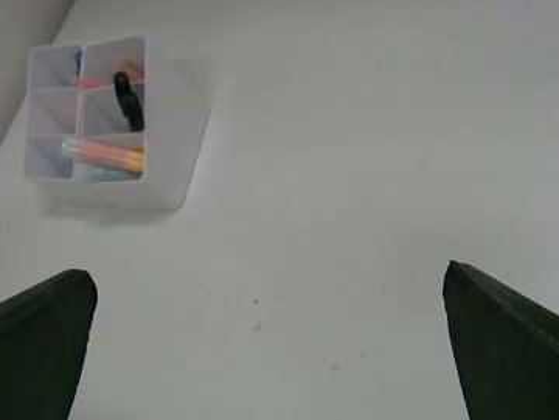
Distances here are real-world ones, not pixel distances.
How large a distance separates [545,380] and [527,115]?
0.51 meters

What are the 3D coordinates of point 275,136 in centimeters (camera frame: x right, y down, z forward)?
(-0.4, -8.2, 68.3)

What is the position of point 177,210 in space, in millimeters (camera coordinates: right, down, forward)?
(-115, 1, 700)

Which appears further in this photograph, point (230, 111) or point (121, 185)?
point (230, 111)

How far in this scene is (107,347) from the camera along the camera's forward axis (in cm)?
65.6

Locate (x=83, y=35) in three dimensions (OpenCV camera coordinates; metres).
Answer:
(-0.311, -0.277, 0.968)

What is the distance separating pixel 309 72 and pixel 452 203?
0.25 metres

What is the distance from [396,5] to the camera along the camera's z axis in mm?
692

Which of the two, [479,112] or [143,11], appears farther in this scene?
[143,11]

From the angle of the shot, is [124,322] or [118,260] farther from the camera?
[118,260]

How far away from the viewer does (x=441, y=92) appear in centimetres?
60.8

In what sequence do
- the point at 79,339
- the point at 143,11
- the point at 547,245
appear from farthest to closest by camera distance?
the point at 143,11 > the point at 547,245 > the point at 79,339

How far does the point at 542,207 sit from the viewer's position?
1.669ft

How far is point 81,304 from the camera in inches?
5.58

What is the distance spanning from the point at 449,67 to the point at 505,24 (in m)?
0.07

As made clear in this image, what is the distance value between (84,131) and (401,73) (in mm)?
356

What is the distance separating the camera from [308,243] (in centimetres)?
60.0

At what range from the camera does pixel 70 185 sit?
71.3 centimetres

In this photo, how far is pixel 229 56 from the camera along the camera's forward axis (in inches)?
30.83

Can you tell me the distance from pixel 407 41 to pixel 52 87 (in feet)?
1.45

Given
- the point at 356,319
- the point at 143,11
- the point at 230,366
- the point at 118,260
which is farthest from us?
the point at 143,11

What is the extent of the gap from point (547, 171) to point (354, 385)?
24.4 centimetres

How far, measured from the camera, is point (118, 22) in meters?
0.94
